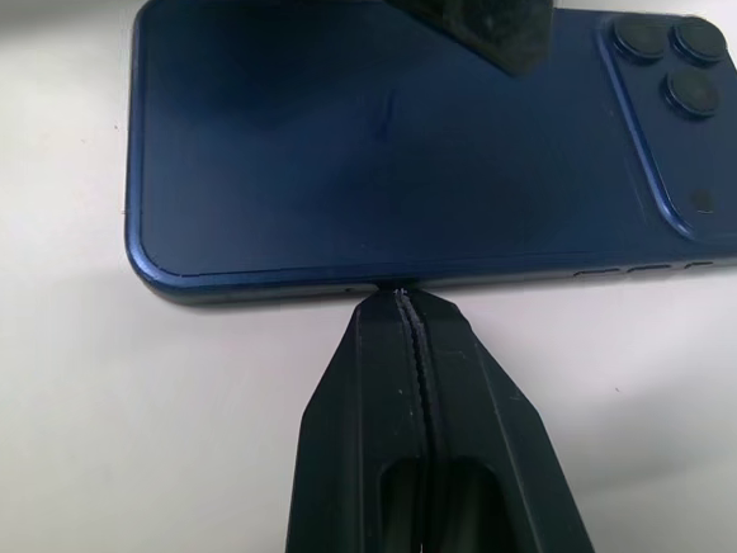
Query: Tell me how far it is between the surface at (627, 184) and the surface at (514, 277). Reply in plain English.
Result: The direct distance between the surface at (627, 184) and the surface at (514, 277) works out to 3.6 cm.
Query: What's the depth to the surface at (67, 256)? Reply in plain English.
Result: The estimated depth of the surface at (67, 256) from the camera is 9.7 cm.
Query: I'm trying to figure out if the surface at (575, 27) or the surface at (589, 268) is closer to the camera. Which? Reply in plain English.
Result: In the comparison between the surface at (575, 27) and the surface at (589, 268), the closer to the camera is the surface at (589, 268).
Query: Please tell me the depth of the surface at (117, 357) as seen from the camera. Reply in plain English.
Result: From the look of it, the surface at (117, 357) is 9.3 cm from the camera.
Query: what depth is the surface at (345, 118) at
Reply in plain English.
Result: The distance from the camera to the surface at (345, 118) is 9.8 cm.
